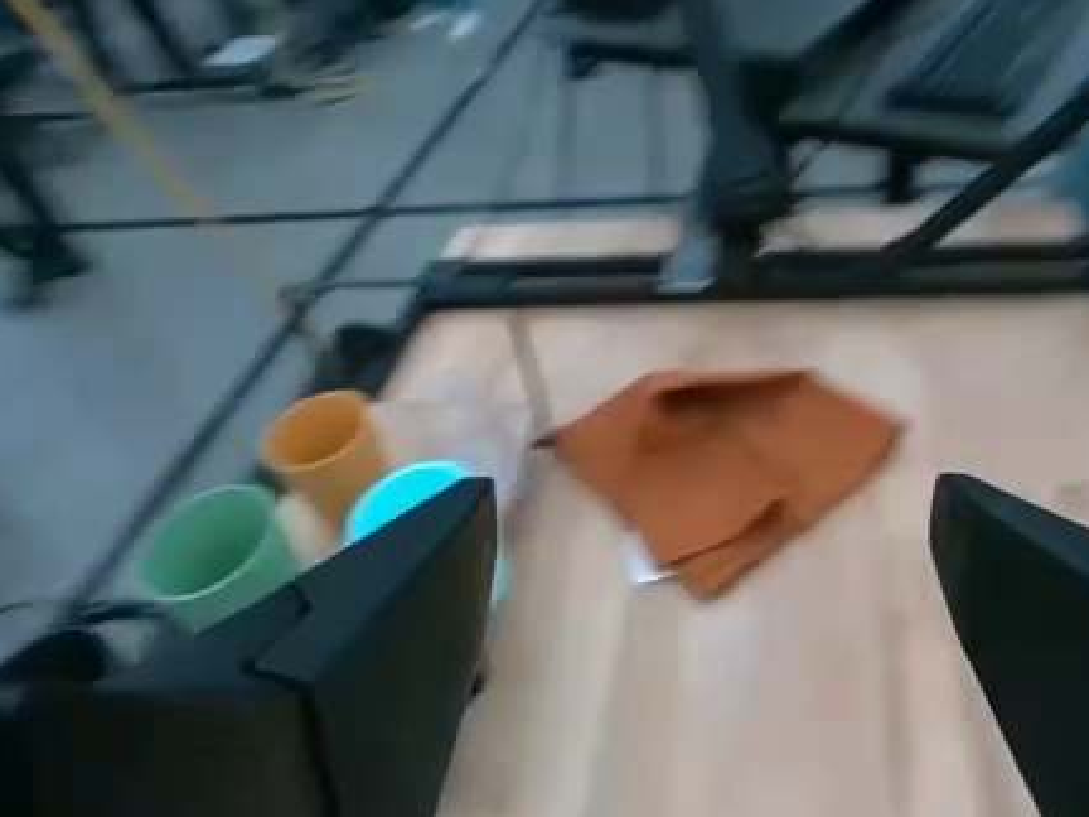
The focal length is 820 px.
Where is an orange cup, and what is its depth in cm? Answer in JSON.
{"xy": [321, 442], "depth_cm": 60.7}
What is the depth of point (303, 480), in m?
0.561
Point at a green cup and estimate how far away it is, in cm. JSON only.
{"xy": [210, 535], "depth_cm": 51.8}
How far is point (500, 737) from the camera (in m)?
0.548
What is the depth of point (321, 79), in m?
4.308
